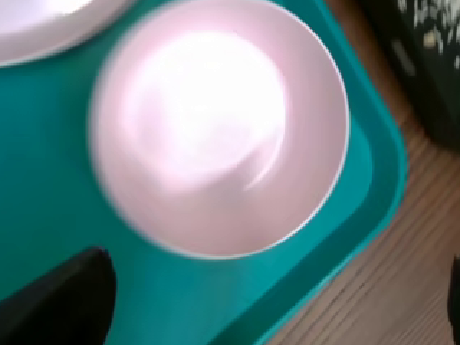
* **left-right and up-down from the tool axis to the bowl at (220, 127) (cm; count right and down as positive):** (-3.2, 4.4)
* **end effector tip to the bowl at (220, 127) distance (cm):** 15.2
